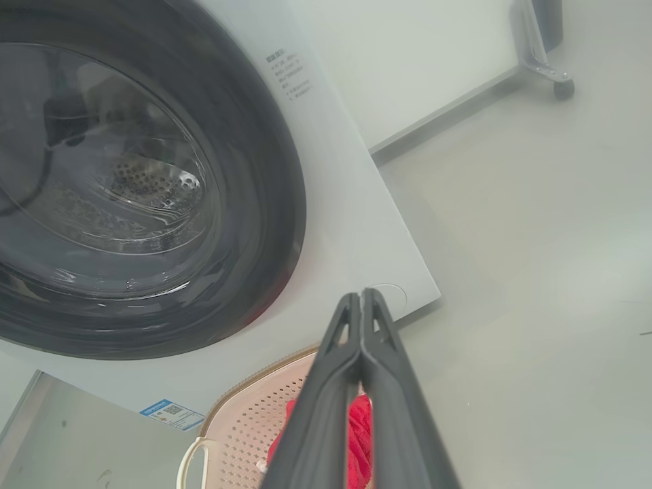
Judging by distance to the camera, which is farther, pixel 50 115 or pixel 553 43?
pixel 553 43

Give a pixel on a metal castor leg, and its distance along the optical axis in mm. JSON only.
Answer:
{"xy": [537, 47], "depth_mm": 874}

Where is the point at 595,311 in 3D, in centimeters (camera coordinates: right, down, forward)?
(37.4, 9.1, 42.3)

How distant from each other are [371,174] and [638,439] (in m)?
0.42

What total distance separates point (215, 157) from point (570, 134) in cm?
72.9

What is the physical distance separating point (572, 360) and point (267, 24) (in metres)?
0.52

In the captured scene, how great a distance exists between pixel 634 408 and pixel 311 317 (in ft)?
1.41

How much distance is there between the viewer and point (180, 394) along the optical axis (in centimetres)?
58.9

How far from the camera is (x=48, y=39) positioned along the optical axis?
0.985 feet

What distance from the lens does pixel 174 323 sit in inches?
19.43

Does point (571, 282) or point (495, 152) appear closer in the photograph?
point (571, 282)

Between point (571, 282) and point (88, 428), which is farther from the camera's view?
point (88, 428)

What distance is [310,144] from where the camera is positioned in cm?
37.6

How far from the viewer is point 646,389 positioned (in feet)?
1.10

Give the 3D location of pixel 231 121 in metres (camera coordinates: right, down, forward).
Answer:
(-0.088, -0.116, 0.336)

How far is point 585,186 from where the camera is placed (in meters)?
0.57

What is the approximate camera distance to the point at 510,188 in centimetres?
68.2

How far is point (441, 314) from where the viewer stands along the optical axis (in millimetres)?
573
